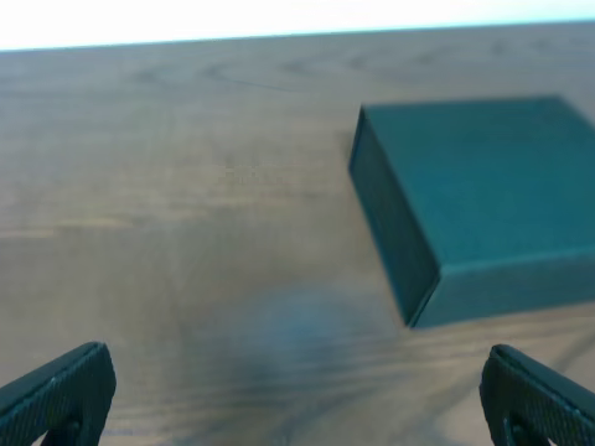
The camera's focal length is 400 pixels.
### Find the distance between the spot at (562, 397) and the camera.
6.9 centimeters.

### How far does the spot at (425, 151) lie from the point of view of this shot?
31.8 centimeters.

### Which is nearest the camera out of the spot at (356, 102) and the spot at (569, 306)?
The spot at (569, 306).

